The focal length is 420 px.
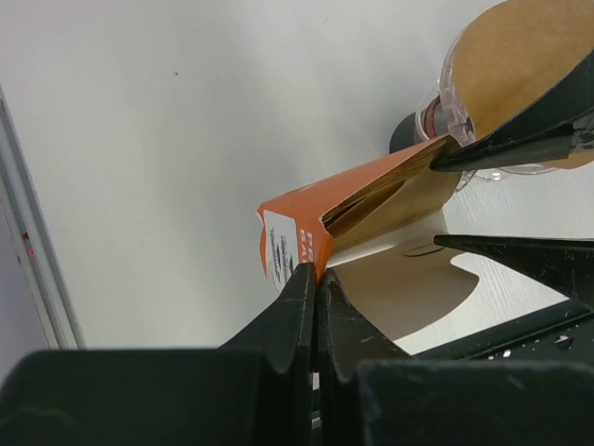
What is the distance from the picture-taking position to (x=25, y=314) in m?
0.482

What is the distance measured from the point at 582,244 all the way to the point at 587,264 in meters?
0.010

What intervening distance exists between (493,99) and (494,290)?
28.3cm

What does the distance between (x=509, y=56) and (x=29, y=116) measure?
481 mm

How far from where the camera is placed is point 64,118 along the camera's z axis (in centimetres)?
46.6

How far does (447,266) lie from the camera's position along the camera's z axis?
22.7cm

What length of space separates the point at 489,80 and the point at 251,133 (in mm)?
279

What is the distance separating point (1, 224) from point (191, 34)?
1.019ft

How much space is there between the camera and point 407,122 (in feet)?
1.459

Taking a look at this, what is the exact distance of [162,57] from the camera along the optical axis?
1.525 ft

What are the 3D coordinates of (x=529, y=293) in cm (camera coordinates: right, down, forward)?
(25.9, 7.8, 44.8)

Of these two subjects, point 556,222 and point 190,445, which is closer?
point 190,445

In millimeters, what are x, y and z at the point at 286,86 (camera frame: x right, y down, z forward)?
(-11, -151, 460)

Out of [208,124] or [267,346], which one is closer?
[267,346]

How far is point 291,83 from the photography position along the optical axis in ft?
1.511

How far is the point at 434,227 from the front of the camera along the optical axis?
0.272 metres

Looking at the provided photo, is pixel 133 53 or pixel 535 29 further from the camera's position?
pixel 133 53

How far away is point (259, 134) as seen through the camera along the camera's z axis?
460mm

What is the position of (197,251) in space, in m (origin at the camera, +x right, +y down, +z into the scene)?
(-0.108, 0.031, 0.458)

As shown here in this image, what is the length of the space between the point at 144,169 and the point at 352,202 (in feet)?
1.144

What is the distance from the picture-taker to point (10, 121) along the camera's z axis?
1.556 feet

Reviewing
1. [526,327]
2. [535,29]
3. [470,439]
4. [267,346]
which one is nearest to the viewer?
[470,439]

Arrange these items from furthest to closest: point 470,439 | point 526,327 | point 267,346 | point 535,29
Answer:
point 526,327 > point 535,29 > point 267,346 > point 470,439
